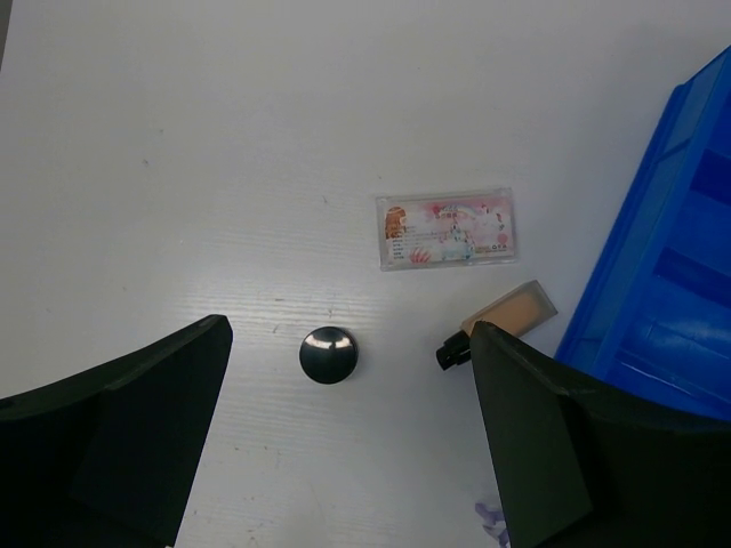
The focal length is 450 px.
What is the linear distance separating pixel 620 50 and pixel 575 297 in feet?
0.752

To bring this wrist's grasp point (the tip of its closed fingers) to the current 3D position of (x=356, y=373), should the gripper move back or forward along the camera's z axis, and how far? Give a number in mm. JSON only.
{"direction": "forward", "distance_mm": 230}

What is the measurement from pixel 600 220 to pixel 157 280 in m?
0.391

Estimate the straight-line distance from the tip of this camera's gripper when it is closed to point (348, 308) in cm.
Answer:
23.6

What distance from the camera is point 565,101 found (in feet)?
1.305

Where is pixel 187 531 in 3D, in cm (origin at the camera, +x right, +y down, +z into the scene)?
(-14.8, 21.1, 37.0)

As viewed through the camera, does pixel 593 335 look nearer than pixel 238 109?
Yes

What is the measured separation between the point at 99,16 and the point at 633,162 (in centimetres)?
51.4

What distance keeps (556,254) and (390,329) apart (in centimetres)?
15.7

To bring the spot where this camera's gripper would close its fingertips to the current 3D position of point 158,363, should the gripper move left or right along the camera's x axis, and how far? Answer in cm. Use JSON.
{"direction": "left", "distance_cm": 4.0}

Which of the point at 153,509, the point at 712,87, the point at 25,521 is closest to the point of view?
the point at 25,521

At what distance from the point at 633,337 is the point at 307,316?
0.893 ft

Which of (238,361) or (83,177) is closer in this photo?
(238,361)

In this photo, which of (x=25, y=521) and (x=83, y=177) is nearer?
(x=25, y=521)

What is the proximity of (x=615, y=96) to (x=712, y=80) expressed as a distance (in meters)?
0.081

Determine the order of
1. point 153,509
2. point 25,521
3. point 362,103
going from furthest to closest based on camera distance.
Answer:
1. point 362,103
2. point 153,509
3. point 25,521

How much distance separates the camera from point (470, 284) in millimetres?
384

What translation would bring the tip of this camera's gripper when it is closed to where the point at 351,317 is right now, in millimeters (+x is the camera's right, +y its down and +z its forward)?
(-6, 17, 235)

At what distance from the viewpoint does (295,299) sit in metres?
0.388

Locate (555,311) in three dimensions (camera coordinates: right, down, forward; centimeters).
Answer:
(14.9, 2.6, 35.1)

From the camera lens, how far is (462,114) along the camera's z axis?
400 millimetres

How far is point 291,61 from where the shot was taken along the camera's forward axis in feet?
1.354

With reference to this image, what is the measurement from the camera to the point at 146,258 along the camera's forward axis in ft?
1.304

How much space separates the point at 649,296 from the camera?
370mm

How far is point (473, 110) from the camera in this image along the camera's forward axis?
0.400 meters

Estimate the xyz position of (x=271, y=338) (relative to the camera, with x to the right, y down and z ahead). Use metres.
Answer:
(-0.081, 0.052, 0.385)

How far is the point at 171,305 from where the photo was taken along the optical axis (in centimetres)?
39.2
